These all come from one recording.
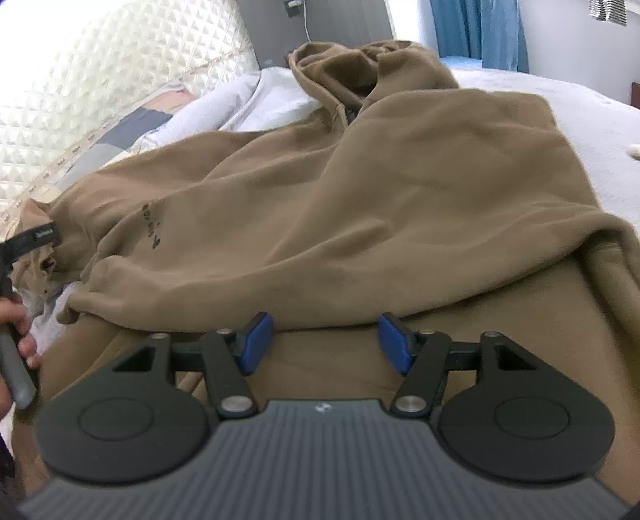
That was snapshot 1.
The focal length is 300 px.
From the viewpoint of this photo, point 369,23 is one hundred six centimetres away.
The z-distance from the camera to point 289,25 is one hundred fourteen centimetres.
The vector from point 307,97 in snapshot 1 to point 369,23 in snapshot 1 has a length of eighty-six centimetres.
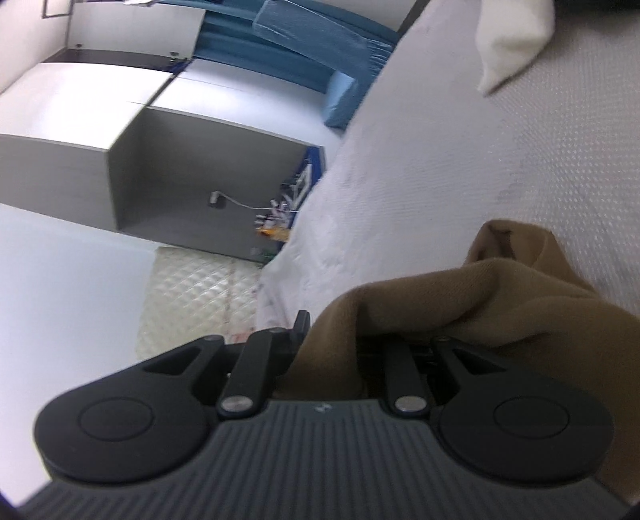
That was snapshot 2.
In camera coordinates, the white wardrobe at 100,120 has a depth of ninety-two centimetres.
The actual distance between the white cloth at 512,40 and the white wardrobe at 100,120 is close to one hundred forty-one centimetres.
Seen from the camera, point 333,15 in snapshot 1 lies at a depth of one hundred ten centimetres.
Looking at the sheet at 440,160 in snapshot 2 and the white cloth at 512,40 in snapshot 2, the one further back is the sheet.
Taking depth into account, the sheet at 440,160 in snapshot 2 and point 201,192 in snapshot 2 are one hundred forty-nine centimetres apart.
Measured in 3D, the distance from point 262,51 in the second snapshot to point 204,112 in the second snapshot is eighty-five centimetres.
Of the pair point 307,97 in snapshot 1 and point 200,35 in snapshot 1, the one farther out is point 200,35 in snapshot 1.
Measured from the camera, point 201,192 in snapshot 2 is one hundred fifty-four centimetres away.
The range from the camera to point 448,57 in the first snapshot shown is one hundred sixty centimetres.
